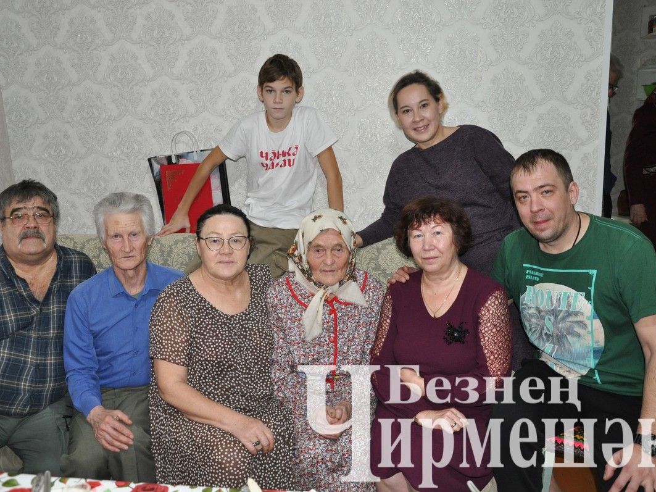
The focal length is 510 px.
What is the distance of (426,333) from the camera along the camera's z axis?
6.30ft

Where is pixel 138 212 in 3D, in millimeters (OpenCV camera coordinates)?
(-795, -140, 2133)

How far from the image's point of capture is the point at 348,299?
2043 mm

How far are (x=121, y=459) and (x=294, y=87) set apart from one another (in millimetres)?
1954

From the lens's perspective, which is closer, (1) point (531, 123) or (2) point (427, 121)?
(2) point (427, 121)

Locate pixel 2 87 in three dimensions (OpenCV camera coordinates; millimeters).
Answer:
(-2278, -1104, 3522)

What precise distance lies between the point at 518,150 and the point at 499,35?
66 cm

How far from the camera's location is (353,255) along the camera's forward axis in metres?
2.11

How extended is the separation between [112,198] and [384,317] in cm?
123

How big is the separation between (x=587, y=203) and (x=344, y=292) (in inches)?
70.1

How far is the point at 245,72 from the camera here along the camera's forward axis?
3.19 metres

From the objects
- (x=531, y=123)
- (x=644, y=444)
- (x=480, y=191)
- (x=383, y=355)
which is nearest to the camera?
(x=644, y=444)

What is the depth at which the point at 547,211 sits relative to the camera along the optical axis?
1.78 metres

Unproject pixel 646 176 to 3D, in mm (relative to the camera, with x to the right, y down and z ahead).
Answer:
(2205, -483, 3640)

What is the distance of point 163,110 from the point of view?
3.32m

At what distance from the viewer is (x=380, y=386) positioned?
1.96 m

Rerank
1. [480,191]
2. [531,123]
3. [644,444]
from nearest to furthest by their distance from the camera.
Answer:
[644,444] → [480,191] → [531,123]

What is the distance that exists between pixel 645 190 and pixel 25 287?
3.85 m

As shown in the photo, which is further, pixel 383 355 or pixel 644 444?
pixel 383 355

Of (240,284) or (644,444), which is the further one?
(240,284)

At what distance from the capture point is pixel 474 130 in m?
2.40

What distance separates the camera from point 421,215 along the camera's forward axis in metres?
1.94

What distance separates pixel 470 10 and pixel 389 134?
31.9 inches
